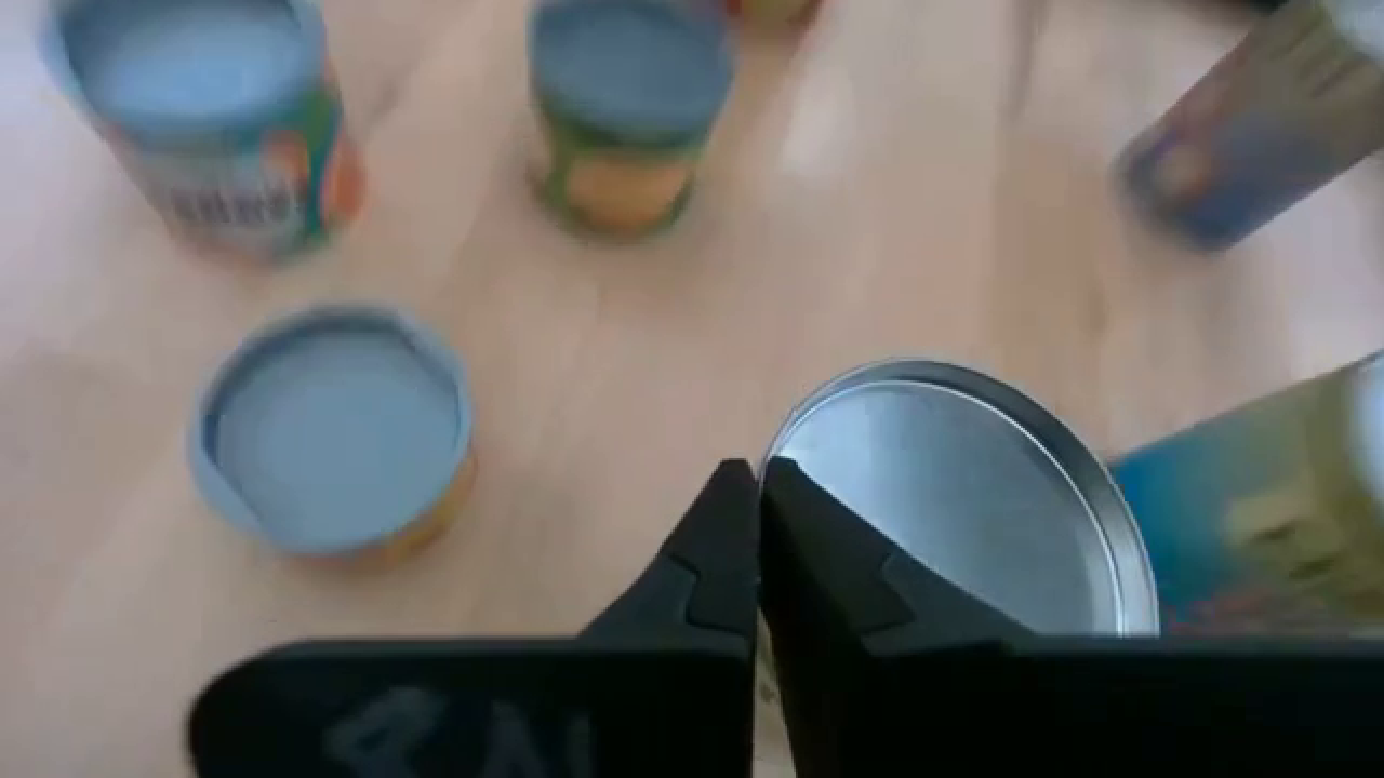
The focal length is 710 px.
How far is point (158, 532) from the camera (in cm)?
18.0
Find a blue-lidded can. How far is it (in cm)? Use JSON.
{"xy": [1257, 489], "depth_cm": 17.4}
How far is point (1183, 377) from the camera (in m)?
0.28
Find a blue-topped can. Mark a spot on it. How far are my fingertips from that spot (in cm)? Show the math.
Where the fingertips would meet: pixel (761, 507), depth ≈ 10.9 cm
Blue-topped can: pixel (632, 68), depth ≈ 21.5 cm
Forward = object depth - fingertip depth = 21.5 - 10.9 = 10.6 cm
Right of the fingertips ≈ -2.9 cm
Down from the fingertips ≈ -11.7 cm
Distance = √(forward² + right² + down²) = √(10.6² + (-2.9)² + (-11.7)²) = 16.1 cm
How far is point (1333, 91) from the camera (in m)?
0.25
